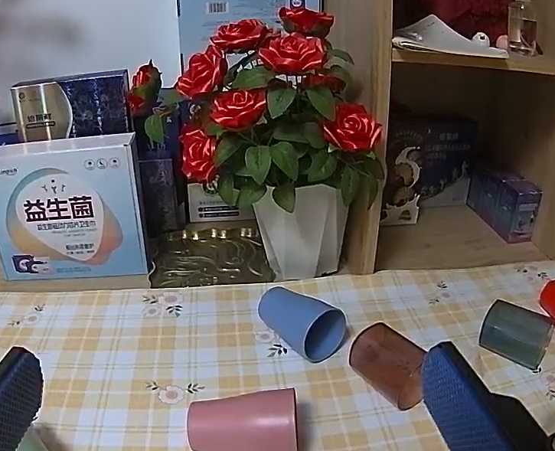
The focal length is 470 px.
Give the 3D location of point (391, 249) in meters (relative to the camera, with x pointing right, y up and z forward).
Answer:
(0.213, -0.044, 0.862)

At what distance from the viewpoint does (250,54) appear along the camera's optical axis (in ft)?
1.91

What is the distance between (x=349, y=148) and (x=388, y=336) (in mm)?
230

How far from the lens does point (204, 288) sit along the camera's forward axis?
0.71 metres

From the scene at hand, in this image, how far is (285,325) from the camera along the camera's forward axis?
1.868ft

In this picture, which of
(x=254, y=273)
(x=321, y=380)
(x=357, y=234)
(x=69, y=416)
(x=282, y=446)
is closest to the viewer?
(x=282, y=446)

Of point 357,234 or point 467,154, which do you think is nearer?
point 357,234

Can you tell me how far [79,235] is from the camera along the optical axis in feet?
2.39

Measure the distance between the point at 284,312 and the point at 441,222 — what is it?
52.7 centimetres

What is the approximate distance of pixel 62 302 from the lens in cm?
65.7

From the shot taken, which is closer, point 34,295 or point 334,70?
point 334,70

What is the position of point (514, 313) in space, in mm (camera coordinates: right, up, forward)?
(309, -114, 549)

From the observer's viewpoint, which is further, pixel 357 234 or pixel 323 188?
pixel 357 234

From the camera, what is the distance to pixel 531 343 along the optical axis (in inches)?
20.38

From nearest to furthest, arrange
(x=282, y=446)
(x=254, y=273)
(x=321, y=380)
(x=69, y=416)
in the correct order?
(x=282, y=446) < (x=69, y=416) < (x=321, y=380) < (x=254, y=273)

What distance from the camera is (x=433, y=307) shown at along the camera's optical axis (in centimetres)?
66.8

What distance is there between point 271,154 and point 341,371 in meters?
0.28

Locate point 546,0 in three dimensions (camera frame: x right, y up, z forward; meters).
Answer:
(0.529, 0.421, 0.724)

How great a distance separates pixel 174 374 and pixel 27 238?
0.38 metres

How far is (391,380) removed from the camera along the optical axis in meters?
0.49

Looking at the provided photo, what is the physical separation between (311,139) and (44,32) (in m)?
0.64

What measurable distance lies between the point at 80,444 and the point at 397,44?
0.61 metres

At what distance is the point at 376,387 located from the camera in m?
0.52
